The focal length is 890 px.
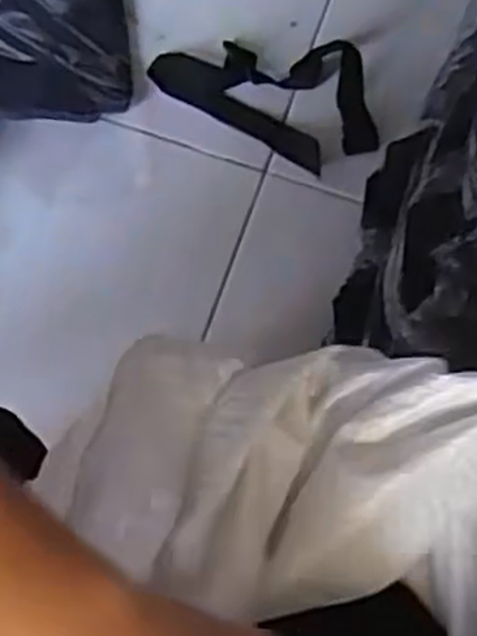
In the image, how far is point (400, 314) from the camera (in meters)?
0.700

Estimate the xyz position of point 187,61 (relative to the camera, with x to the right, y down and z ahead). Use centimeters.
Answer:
(-6.1, -30.1, 102.0)

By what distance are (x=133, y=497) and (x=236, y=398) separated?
8.9 centimetres

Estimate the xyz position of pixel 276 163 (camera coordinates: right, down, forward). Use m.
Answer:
(0.043, -0.178, 1.017)

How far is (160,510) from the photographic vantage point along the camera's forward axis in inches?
17.01

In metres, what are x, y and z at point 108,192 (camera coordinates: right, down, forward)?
(-0.148, -0.144, 0.996)

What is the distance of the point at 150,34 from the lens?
104.8 cm

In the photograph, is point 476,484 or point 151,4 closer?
point 476,484

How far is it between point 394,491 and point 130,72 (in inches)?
28.59

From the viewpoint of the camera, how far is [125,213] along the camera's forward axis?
1000 mm

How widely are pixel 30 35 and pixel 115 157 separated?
6.72 inches

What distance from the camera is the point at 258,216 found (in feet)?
3.313

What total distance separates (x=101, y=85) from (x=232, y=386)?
0.593 metres

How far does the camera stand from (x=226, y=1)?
1.143 m

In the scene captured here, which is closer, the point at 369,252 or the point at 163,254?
the point at 369,252

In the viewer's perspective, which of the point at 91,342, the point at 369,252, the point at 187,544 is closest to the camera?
the point at 187,544

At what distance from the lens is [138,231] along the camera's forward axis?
100.2cm

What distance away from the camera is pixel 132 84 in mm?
1023

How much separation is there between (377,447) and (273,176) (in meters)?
0.597

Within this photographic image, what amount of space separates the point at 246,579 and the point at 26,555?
15.2 centimetres

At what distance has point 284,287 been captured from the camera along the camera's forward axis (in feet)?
3.290

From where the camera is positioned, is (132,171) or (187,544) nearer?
(187,544)

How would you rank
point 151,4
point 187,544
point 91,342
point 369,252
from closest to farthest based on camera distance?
point 187,544 → point 369,252 → point 91,342 → point 151,4
